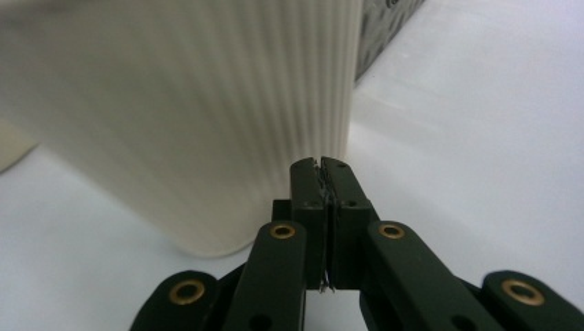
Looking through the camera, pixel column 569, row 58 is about 17 cm away.
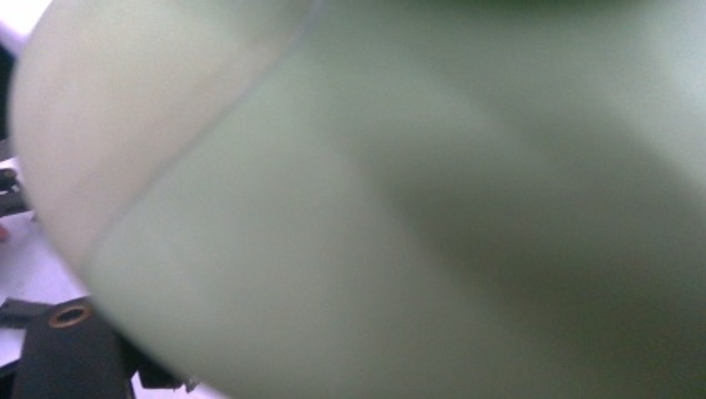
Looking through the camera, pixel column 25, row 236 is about 31 cm away.
